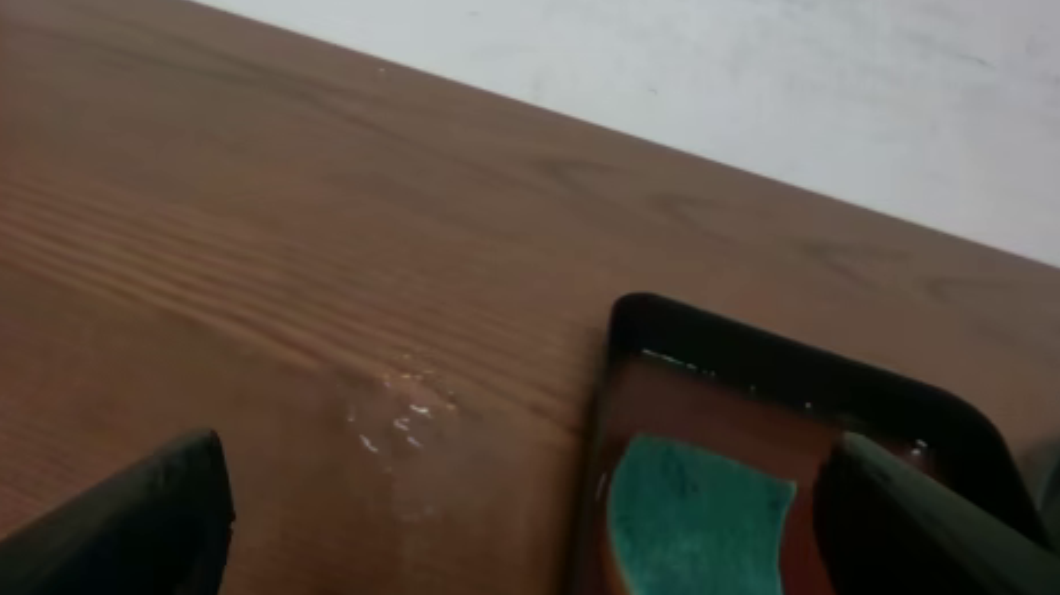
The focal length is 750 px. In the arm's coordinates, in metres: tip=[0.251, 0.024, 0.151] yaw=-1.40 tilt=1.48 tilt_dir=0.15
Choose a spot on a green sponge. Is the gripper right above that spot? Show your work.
Green sponge: pixel (694, 506)
Where the gripper would land: below the picture
Offset right in the picture ≈ 0.099 m
Offset up in the picture ≈ 0.111 m
Picture right, in the arm's axes = (cos(yaw), sin(yaw)) = (cos(-1.40), sin(-1.40)) = (0.170, -0.985)
Picture up, in the arm's axes = (-sin(yaw), cos(yaw)) = (0.985, 0.170)
Move = offset right × picture right + offset up × picture up = 0.099 × (0.170, -0.985) + 0.111 × (0.985, 0.170) = (0.126, -0.079) m
New position = tip + move = (0.251, 0.024) + (0.126, -0.079) = (0.377, -0.055) m
Length of the move = √(0.126² + (-0.079)²) = 0.149 m
Lined up (within 0.02 m)? 0.149 ≥ 0.02, so no
